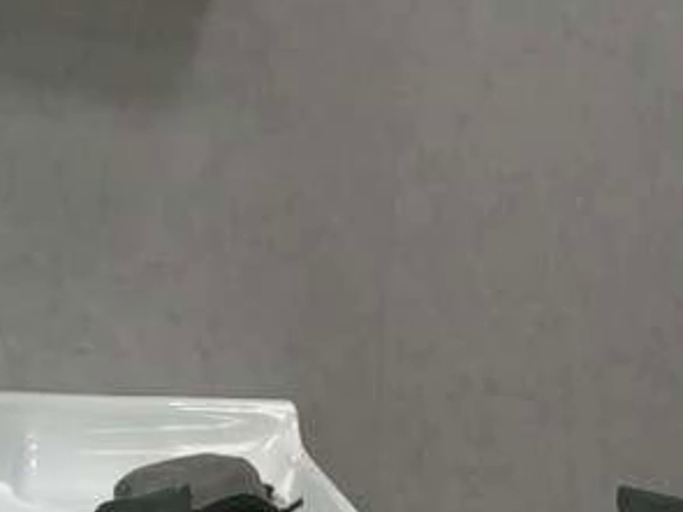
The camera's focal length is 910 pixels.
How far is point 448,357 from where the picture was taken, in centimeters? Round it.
83 centimeters

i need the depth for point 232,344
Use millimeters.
778 millimeters

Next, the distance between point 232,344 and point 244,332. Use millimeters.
14 millimeters

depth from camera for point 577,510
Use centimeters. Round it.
87 centimeters

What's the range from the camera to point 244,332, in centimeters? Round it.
78 centimeters

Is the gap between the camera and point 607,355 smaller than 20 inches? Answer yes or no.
no

